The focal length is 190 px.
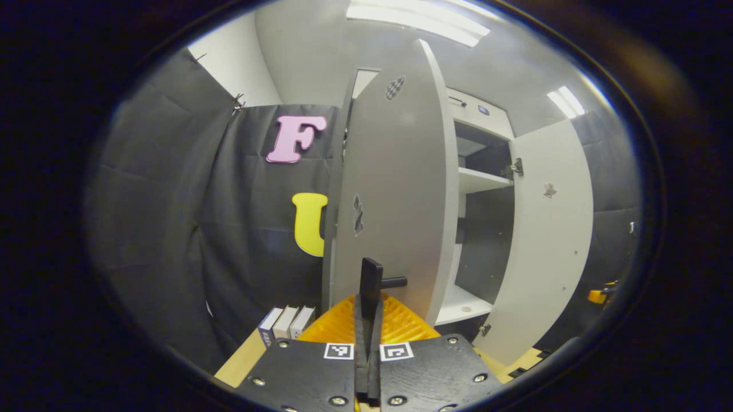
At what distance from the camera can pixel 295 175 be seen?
65.2 centimetres

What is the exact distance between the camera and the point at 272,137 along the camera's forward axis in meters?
0.652

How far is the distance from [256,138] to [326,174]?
38.4 cm

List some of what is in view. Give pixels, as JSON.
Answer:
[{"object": "light wooden counter", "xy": [243, 361]}]

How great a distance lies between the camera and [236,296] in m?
0.571

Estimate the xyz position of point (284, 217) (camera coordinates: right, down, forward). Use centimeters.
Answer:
(-30.1, 3.8, 63.3)

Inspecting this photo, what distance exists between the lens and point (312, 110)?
687 mm

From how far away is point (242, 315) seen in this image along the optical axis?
0.564 meters

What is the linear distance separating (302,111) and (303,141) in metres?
0.189

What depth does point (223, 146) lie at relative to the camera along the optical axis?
614mm

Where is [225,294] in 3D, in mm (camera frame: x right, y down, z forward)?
(-641, 449, 562)

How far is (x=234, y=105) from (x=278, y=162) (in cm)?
55.3

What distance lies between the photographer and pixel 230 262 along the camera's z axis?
0.581 m

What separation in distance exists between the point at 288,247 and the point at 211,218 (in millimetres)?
402

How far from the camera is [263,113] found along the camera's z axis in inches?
25.75
